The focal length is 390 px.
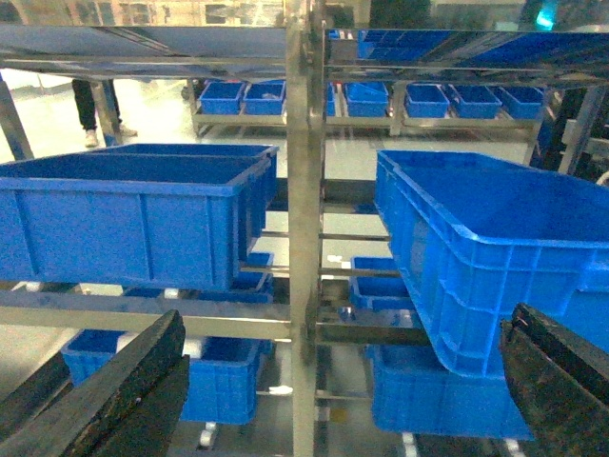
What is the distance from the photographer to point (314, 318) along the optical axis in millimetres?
551

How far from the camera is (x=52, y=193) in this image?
0.567 metres

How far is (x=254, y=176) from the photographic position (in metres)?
0.660

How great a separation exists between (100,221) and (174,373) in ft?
1.855

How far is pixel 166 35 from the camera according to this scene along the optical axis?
1.519 ft

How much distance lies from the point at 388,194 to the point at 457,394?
1.500 feet

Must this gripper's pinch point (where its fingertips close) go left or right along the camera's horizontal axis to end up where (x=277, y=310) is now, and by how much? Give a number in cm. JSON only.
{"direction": "left", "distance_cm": 6.3}

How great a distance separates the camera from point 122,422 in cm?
7.6

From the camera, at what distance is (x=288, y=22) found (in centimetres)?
37.9

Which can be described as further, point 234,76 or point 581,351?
point 234,76

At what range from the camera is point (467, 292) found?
39.5 cm

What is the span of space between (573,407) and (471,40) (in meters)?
0.487

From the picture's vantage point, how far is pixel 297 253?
0.497 meters

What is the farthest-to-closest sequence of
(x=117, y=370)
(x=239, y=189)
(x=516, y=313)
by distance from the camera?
(x=239, y=189) > (x=516, y=313) > (x=117, y=370)

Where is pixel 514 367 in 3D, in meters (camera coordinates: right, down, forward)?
(0.050, 0.032, 0.096)

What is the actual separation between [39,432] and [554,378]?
98 millimetres

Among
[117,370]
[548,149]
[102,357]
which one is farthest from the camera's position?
[548,149]

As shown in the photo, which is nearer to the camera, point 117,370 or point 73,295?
point 117,370

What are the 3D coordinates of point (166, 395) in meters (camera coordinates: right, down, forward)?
(-0.035, 0.038, 0.091)

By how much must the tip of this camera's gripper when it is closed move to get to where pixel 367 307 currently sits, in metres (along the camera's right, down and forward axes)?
(0.142, 0.170, 0.970)

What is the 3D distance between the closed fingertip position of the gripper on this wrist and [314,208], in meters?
0.368

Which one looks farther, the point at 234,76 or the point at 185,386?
the point at 234,76

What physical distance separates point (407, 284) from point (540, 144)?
0.800 metres

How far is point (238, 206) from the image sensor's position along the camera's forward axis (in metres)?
0.625

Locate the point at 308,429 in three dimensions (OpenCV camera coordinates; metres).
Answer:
(-0.008, 0.342, 0.682)

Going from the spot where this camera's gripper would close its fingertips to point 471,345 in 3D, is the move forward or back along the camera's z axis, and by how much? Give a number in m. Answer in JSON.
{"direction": "forward", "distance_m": 0.313}

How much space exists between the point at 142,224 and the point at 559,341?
57.8 cm
